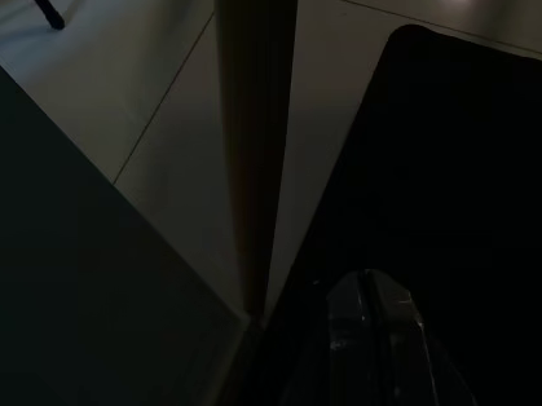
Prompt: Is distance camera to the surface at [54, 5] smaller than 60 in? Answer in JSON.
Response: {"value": true}

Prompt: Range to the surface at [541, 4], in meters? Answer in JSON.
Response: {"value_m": 0.857}

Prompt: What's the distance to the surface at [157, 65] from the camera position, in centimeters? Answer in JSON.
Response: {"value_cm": 95.6}

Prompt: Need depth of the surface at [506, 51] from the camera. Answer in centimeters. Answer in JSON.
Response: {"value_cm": 81.9}

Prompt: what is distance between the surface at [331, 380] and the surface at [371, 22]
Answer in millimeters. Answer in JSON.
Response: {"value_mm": 901}

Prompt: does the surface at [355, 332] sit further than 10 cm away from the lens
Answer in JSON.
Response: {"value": false}

